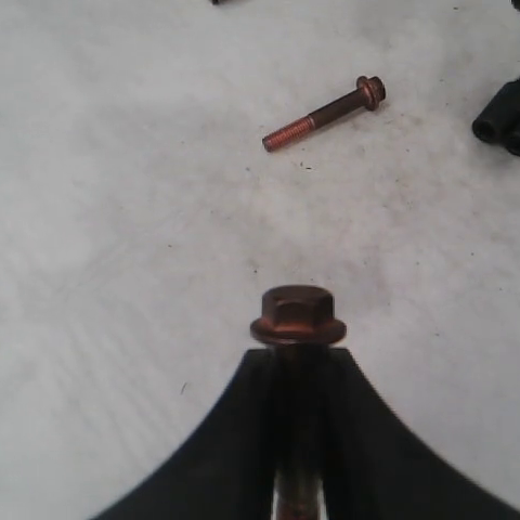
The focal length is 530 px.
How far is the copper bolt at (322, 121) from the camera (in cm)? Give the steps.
Physical size ≈ 6.4 cm
Edges: (282, 147), (383, 83)
Size in pixels = √((383 - 282)² + (147 - 83)²) = 120 px
Distance from the camera = focal length × physical size / size in pixels = 530 × 6.4 / 120 = 28.3 cm
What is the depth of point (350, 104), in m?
0.289
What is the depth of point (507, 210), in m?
0.289
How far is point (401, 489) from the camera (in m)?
0.066
